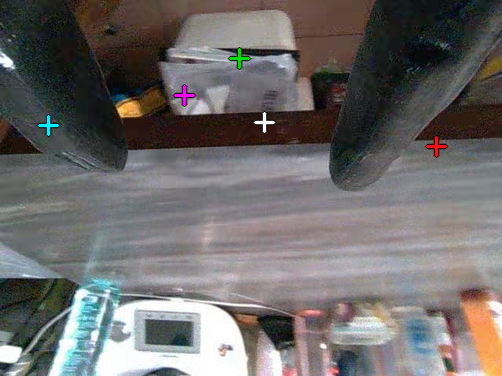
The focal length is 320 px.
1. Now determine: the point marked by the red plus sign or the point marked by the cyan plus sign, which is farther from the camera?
the point marked by the red plus sign
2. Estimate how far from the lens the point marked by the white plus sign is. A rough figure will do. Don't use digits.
two hundred seventy-three millimetres
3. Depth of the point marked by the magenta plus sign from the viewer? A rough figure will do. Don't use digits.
seven hundred sixty-eight millimetres
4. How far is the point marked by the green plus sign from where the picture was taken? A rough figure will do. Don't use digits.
seven hundred four millimetres
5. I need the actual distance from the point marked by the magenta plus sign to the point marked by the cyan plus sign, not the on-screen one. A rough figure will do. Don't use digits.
seven hundred thirty-eight millimetres
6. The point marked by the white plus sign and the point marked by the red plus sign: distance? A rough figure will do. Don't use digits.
one hundred thirty-seven millimetres
